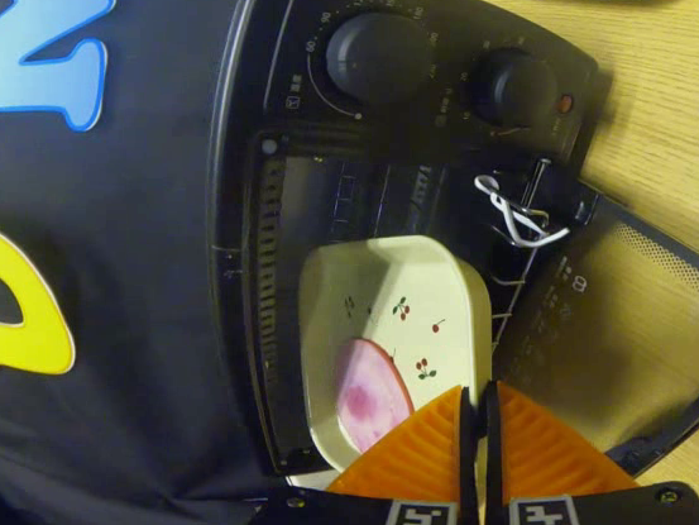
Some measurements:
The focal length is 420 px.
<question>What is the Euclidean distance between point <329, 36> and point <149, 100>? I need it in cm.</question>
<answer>35.7 cm</answer>
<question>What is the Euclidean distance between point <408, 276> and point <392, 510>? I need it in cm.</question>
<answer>12.2 cm</answer>
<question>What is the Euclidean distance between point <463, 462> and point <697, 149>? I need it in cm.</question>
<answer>17.7 cm</answer>
